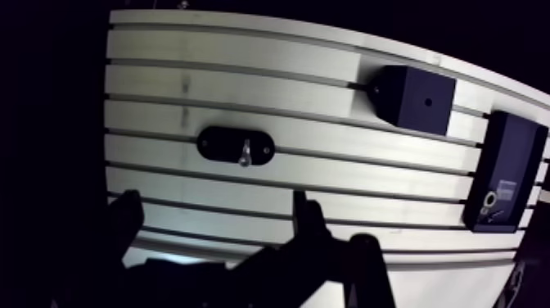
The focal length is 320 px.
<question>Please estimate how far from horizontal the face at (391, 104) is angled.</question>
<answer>about 88°</answer>
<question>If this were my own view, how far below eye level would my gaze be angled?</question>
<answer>about 74°</answer>
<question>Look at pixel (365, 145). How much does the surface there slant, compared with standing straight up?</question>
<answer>about 90°</answer>
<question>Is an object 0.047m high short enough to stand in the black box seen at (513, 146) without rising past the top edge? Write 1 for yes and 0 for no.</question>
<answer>0</answer>
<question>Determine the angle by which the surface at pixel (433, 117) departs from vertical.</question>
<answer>about 90°</answer>
